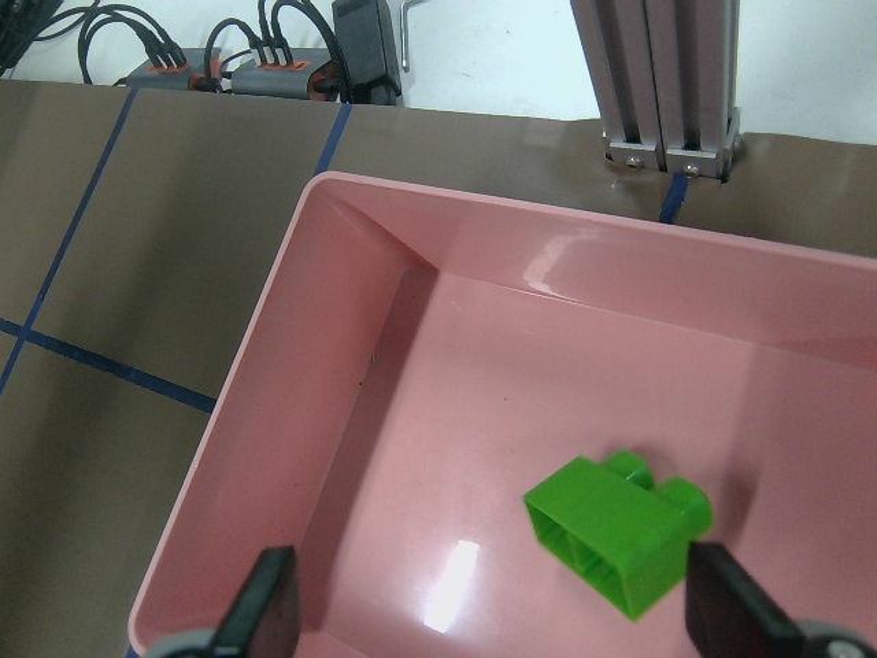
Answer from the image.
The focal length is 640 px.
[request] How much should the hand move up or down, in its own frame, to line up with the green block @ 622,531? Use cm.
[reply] down: 3.9 cm
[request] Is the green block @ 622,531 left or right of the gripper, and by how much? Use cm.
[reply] right: 6.4 cm
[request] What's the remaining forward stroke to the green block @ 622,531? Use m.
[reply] approx. 0.104 m
